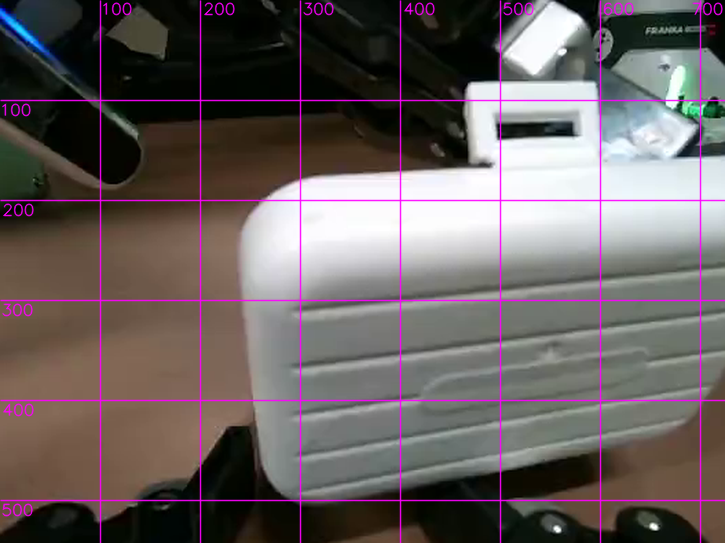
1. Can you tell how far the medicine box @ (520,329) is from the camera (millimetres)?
Looks like 90 mm.
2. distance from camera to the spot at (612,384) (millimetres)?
106 mm from the camera.
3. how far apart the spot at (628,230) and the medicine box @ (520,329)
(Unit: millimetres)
Approximately 23 mm.
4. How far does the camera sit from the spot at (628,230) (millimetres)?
I'd estimate 84 mm.
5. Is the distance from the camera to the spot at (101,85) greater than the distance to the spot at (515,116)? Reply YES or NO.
YES.
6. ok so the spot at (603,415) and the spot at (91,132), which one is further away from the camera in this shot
That would be the spot at (91,132).
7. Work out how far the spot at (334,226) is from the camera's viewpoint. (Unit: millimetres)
77 mm from the camera.
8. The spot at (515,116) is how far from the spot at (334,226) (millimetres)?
Roughly 48 mm.
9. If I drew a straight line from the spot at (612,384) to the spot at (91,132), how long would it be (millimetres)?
It comes to 160 mm.
